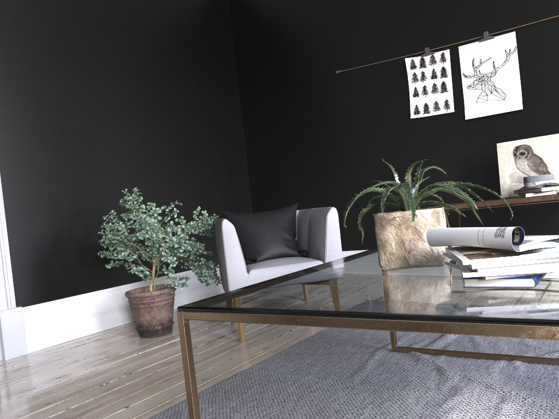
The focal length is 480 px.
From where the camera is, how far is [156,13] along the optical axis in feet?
15.6

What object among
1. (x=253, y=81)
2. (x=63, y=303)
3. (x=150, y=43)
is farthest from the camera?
(x=253, y=81)

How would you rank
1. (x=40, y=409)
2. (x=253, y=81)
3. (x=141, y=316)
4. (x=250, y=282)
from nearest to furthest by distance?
(x=40, y=409), (x=250, y=282), (x=141, y=316), (x=253, y=81)

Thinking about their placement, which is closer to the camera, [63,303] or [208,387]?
[208,387]

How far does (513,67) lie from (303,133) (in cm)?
210

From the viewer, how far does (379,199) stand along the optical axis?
477 cm

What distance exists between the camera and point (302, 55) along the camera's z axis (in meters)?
5.15

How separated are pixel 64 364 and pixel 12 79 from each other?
210 cm

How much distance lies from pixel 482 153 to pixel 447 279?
321 centimetres

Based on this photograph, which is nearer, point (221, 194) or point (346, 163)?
point (346, 163)

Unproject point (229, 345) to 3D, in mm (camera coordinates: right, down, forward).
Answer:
(-315, 799, 3056)

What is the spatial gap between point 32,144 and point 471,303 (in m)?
3.54

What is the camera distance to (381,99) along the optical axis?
4685 mm

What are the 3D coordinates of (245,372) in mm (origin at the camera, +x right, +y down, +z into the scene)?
(-171, 785, 2469)

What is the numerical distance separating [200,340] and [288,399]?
4.40ft

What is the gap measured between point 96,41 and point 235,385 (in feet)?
10.8

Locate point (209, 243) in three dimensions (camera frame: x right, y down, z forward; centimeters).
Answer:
(-74, 25, 509)

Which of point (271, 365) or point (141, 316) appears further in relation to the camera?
point (141, 316)

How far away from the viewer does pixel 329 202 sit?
5098mm

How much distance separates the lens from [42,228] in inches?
144

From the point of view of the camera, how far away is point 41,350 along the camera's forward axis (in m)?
3.50

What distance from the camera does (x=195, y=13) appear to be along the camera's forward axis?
205 inches

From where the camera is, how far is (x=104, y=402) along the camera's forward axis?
2.29 meters
